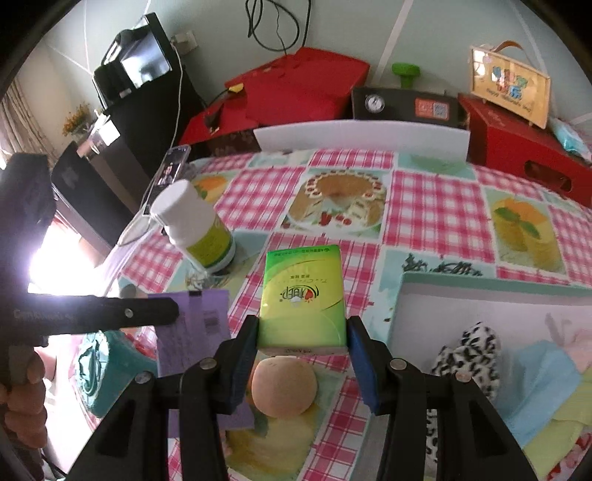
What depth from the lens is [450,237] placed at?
19.4 centimetres

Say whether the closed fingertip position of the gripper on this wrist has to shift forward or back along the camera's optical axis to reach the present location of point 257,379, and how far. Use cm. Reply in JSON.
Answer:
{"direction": "forward", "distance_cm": 2.5}

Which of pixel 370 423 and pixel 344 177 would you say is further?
pixel 344 177

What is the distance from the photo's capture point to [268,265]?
0.13 metres

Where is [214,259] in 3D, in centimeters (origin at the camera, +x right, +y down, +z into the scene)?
(-9.3, -0.2, 23.7)

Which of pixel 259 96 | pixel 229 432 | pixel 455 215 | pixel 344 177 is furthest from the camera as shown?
pixel 259 96

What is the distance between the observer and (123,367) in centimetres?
12.4

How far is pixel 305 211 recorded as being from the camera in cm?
26.9

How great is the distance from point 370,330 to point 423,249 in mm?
95

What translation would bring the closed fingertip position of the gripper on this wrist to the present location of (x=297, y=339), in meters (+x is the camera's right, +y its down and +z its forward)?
(-0.002, 0.002, -0.023)

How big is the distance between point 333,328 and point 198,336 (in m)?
0.10

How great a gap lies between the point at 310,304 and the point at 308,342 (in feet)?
0.07

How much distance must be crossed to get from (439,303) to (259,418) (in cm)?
17.5

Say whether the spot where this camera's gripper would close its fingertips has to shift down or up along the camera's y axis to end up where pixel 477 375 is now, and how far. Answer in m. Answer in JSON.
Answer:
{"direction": "down", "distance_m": 0.027}

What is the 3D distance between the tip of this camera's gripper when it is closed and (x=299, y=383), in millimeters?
58

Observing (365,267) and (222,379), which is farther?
(365,267)

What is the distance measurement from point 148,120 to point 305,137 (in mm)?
504

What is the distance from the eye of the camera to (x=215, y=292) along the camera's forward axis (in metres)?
0.16

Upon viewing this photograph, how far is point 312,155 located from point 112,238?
673 mm

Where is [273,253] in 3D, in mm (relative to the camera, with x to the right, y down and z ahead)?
(-16, -5, 138)

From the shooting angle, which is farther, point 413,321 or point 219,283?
point 219,283

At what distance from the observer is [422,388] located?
6.0cm

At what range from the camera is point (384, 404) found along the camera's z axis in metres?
0.06

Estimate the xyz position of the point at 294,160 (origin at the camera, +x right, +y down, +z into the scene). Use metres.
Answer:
(-0.009, -0.161, 0.338)

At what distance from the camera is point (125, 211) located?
59.0cm

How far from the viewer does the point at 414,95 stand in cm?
25.3

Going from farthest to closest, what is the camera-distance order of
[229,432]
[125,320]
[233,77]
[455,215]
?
1. [233,77]
2. [455,215]
3. [229,432]
4. [125,320]
